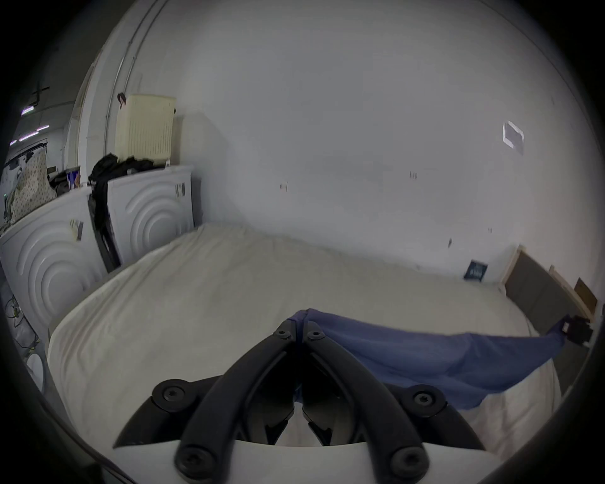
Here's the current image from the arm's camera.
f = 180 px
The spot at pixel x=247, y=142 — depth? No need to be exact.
80 centimetres
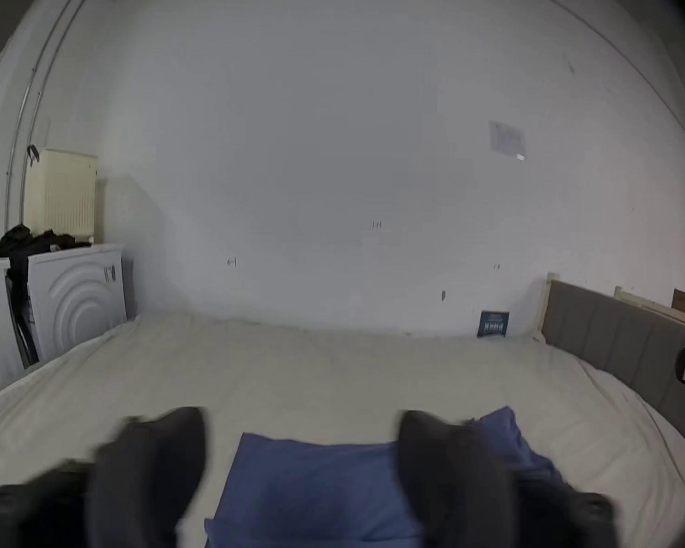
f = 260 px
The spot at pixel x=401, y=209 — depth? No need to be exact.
108 centimetres
